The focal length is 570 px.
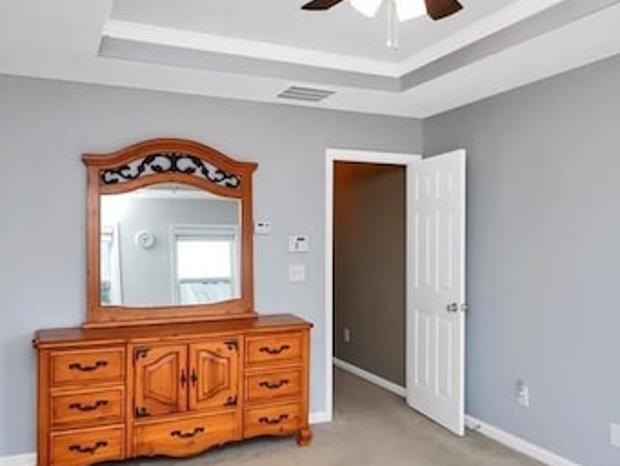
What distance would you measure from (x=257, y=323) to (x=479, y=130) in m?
2.07

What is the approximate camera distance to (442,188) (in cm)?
412

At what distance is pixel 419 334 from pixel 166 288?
6.42ft

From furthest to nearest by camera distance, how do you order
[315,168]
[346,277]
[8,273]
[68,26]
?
[346,277], [315,168], [8,273], [68,26]

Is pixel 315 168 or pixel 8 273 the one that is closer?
pixel 8 273

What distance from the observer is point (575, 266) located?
3255 millimetres

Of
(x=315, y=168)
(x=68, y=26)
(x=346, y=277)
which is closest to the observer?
(x=68, y=26)

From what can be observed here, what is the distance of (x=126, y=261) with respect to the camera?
371 centimetres

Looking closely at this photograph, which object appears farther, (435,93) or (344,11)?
(435,93)

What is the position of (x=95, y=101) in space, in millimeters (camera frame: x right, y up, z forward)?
(-1347, 823, 3684)

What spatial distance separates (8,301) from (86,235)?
0.59 m

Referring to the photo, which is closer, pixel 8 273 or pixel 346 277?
pixel 8 273

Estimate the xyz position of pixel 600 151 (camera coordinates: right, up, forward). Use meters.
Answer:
(1.62, 0.44, 3.11)

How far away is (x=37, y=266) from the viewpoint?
11.5 feet

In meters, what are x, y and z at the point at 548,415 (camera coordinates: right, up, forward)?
(1.47, -1.13, 3.38)

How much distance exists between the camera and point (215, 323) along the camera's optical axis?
3762 mm

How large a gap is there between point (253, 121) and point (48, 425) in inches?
92.0

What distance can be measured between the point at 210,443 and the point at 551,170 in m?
2.68

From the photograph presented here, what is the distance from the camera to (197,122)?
395 centimetres

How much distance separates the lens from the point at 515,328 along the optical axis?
3.69 meters

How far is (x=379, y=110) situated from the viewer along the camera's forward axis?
14.3 feet

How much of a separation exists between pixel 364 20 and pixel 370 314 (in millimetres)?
3026

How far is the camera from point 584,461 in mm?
3119
